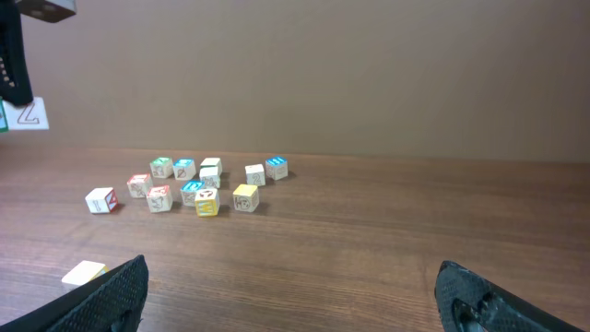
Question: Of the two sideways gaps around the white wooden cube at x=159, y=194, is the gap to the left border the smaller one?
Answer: yes

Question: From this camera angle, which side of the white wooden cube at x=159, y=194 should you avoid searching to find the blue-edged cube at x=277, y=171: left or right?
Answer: left

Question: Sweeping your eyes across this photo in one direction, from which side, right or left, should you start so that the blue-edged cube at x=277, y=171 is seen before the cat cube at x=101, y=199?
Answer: right

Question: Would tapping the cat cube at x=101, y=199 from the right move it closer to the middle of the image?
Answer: no

